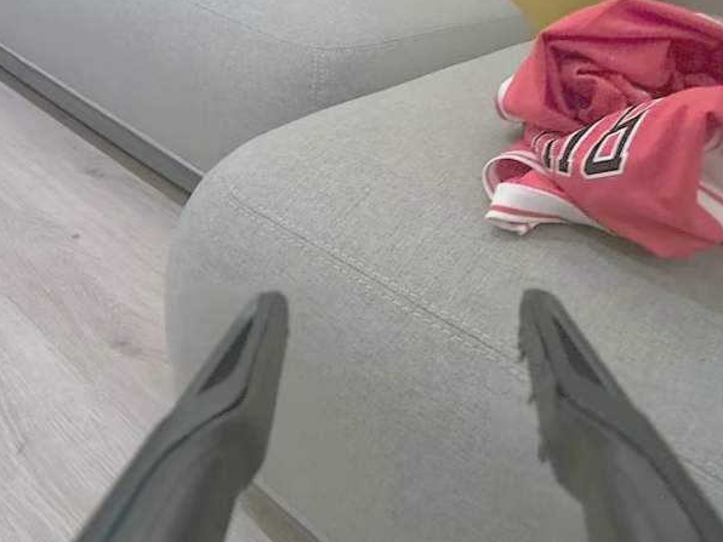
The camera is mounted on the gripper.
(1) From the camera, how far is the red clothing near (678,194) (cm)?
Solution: approximately 28.0 cm
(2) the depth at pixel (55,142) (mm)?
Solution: approximately 1116 mm
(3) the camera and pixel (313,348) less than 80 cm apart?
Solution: yes
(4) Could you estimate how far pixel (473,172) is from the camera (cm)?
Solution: approximately 39.9 cm
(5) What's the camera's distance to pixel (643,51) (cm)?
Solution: approximately 32.8 cm
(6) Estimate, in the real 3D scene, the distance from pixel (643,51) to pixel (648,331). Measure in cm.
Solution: approximately 16.4 cm
